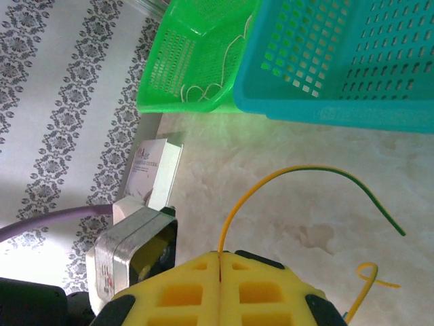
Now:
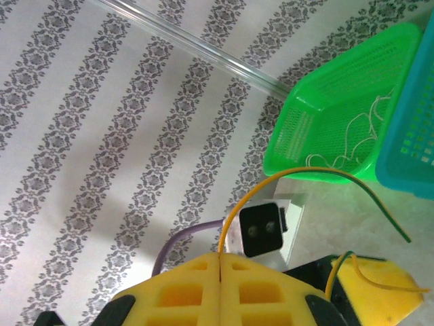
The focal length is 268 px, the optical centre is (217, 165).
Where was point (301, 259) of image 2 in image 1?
[178, 202]
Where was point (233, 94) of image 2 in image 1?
[99, 10]
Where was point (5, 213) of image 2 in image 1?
out of view
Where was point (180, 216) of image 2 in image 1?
[40, 168]
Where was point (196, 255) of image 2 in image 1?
[68, 210]
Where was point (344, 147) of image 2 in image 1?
[221, 76]
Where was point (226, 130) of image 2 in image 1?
[93, 57]
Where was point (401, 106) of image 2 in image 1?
[263, 9]
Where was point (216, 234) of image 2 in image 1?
[92, 185]
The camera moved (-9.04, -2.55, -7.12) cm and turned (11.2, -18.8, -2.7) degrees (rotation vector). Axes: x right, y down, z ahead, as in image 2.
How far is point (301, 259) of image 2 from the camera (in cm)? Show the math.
Same point in image 1: (178, 202)
Lens distortion: small
Corrected for the turn = (178, 202) rotated by (-11.2, 18.8, 2.7) degrees = (264, 259)
Disparity in x = 264 - 301 = -37 px
Pixels from centre = 264 - 217 = 47 px
Depth = (focal length × move right - pixels from centre × move ahead) / disparity = (268 × (-9.04) - 47 × (-7.12)) / (-37) = (-2422.72 - (-334.64)) / (-37) = -2088.08 / (-37) = 56.4 cm
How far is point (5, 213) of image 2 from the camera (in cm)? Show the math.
Same point in image 1: out of view, so can't triangulate
Depth ≈ 65.4 cm
